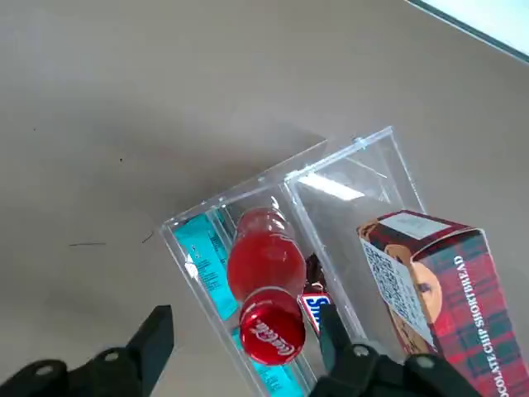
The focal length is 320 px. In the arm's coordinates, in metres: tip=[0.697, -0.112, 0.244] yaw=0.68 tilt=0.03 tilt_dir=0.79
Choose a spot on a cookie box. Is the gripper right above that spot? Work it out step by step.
Cookie box: at (429, 278)
Spot straight below the gripper: (248, 312)
Gap right in the image: about 0.090 m
Gap up in the image: about 0.015 m
Image right, in the arm's axes = (cos(yaw), sin(yaw)) = (cos(0.68), sin(0.68)) = (0.778, 0.629)
Image up, in the arm's axes = (-sin(yaw), cos(yaw)) = (-0.629, 0.778)
Move = gap right * image right + gap up * image up = 0.090 * (0.778, 0.629) + 0.015 * (-0.629, 0.778) = (0.061, 0.068) m
New position = tip + move = (0.697, -0.112) + (0.061, 0.068) = (0.758, -0.044) m
Length of the move = sqrt(0.061^2 + 0.068^2) = 0.091 m
Lined up (within 0.02 m)? 0.091 >= 0.02, so no
